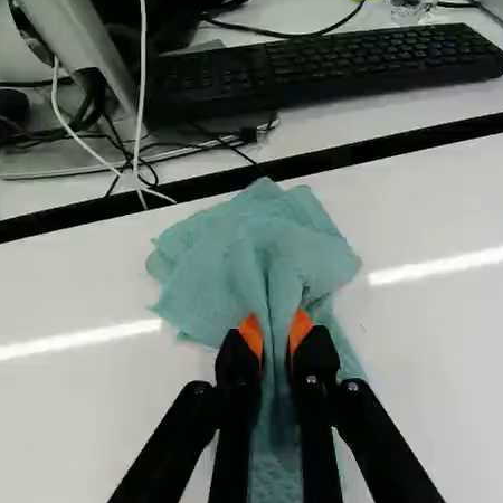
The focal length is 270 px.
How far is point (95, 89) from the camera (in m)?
0.252
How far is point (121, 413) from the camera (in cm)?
20.3
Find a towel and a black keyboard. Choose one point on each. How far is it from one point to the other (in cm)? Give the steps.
Towel: at (300, 254), depth ≈ 19.1 cm
Black keyboard: at (339, 65), depth ≈ 30.9 cm
Offset in the image plane ≈ 23.7 cm
Depth offset = 30.9 - 19.1 = 11.8 cm
Distance = √(offset in the image plane² + depth offset²) = √(23.7² + 11.8²) = 26.5 cm
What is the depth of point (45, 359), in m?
0.224
